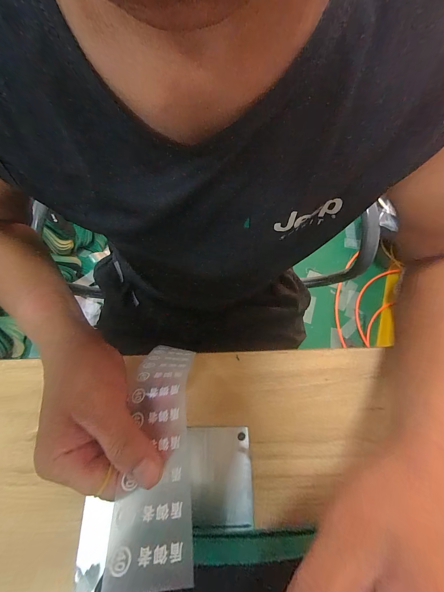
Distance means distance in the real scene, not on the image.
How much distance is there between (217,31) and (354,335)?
1081 mm

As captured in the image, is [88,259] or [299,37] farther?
[88,259]

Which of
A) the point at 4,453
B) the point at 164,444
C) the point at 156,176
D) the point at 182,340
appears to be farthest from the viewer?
the point at 182,340

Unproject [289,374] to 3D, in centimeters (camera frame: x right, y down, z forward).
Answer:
(6.8, 7.8, 25.5)

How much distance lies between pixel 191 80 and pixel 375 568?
24.7cm

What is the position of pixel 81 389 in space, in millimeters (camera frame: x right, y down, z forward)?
(-89, 59, 156)

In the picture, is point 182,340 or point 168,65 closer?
point 168,65

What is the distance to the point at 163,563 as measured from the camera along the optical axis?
13.4 centimetres

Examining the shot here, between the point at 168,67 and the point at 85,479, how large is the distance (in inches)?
9.38

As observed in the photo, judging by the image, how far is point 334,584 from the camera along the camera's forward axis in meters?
0.109

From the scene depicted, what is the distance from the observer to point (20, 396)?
0.787 feet

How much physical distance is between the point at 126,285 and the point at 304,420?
35.7 cm

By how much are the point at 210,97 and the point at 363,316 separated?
110.1 cm

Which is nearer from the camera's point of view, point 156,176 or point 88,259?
point 156,176

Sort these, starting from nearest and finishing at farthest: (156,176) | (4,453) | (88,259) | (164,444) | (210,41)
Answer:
(210,41) < (164,444) < (4,453) < (156,176) < (88,259)

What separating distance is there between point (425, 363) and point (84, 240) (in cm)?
109.5

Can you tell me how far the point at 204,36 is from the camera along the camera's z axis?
0.115 metres

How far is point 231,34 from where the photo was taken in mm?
114

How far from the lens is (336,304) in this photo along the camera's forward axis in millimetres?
1036

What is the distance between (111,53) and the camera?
0.398 ft

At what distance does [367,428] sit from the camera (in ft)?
0.784

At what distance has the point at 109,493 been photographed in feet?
0.492

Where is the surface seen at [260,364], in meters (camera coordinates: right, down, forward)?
(0.038, 0.069, 0.255)
